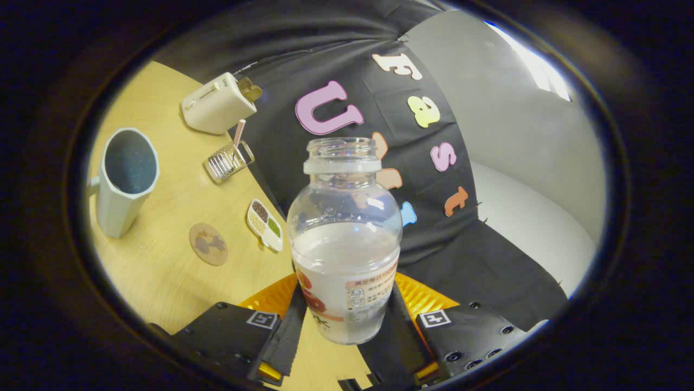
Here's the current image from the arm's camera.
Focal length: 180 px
- Give the pixel coordinates of the round brown coaster.
- x=208, y=244
- What's the camera's distance to point x=262, y=100?
- 63.5 cm.
